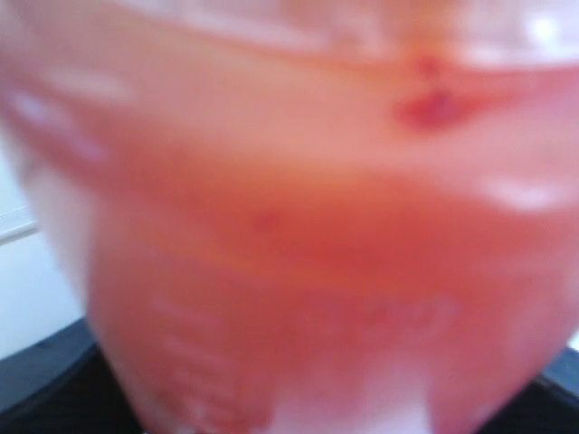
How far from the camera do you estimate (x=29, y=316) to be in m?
0.168

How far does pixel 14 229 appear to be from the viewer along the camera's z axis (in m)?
0.187
